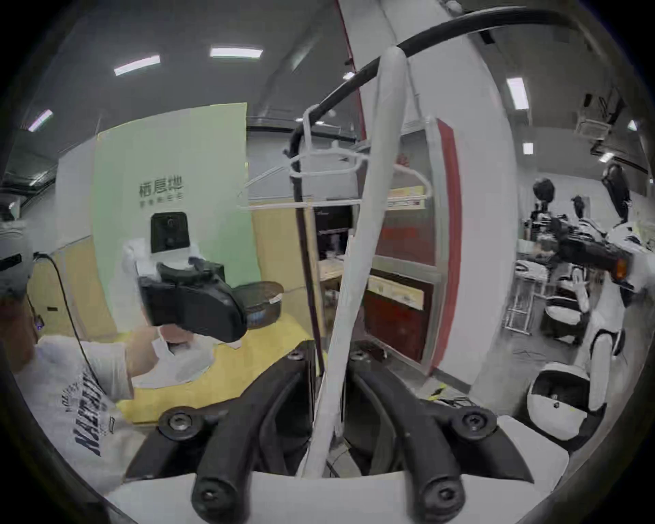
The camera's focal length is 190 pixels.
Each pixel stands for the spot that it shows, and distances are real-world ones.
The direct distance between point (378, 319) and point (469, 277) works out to 28.3 inches.
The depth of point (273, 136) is 170.2 inches.
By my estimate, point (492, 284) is 32.1 inches from the camera.
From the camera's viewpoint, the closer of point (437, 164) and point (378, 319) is point (437, 164).
